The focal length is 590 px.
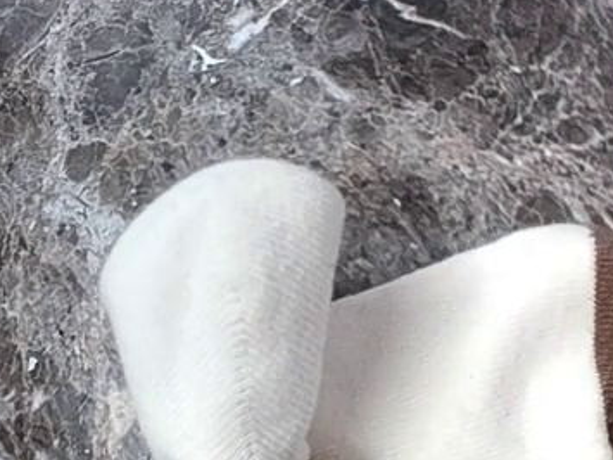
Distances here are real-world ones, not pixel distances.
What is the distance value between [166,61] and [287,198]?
0.120 meters

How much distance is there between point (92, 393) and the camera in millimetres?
135

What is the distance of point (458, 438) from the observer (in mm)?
95

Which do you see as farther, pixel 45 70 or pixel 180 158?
pixel 45 70

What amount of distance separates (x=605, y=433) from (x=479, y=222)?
0.051m

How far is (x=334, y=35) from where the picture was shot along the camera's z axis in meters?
0.164

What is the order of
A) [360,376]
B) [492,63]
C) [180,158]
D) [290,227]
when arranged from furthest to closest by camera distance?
[180,158] → [492,63] → [360,376] → [290,227]

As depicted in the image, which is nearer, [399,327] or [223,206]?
[223,206]

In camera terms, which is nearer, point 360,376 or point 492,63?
point 360,376

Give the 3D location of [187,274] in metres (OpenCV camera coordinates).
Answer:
(-0.018, 0.007, 0.087)

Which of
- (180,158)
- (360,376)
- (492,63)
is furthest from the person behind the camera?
(180,158)

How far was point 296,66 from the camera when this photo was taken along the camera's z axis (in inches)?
6.42

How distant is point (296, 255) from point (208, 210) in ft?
0.049

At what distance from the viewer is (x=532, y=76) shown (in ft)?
0.439

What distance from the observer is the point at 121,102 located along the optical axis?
18.5 cm

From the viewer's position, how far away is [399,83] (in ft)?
0.483

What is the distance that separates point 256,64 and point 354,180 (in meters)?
0.055

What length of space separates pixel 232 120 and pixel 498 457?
112 mm

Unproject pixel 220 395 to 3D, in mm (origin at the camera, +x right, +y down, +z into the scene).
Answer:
(-12, 23, 81)

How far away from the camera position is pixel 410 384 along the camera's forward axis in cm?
10.2

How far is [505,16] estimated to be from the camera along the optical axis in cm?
14.6

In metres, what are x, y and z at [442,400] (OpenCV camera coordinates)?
(0.024, 0.030, 0.099)

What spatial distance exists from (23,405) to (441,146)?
0.125 m
